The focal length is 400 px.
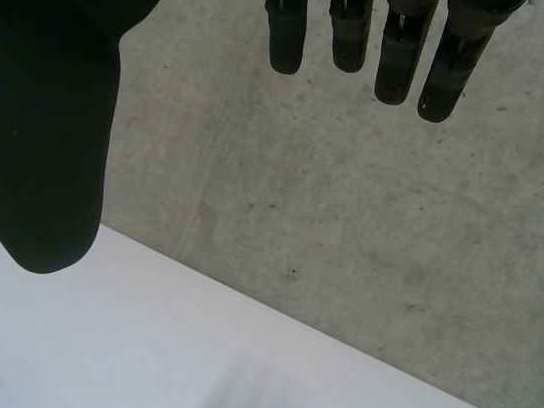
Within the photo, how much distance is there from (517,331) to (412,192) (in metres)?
0.274

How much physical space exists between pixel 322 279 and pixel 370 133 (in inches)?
10.04

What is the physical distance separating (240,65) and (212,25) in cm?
8.4

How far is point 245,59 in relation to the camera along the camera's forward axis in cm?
66.1

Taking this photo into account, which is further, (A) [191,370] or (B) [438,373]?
(B) [438,373]

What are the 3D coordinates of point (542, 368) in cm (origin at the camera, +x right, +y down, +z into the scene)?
(42.6, 25.9, 61.2)

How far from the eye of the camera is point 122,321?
1.642 ft

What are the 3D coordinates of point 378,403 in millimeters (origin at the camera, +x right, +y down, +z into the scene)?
(156, 293, 571)

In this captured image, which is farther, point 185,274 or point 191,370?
point 185,274

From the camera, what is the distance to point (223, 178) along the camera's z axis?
0.693 m

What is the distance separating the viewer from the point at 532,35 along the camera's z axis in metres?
0.563

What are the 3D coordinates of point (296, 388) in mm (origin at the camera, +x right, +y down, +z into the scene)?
(33, 247, 523)

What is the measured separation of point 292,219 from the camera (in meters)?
0.673

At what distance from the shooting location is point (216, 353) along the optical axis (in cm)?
51.8

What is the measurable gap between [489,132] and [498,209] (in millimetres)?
118

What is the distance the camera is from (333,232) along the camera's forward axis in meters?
0.660

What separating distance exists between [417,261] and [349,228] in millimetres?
120

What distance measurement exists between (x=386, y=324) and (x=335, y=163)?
0.283 m

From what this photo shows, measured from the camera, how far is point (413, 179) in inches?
24.50

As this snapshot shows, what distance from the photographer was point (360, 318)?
2.183 feet
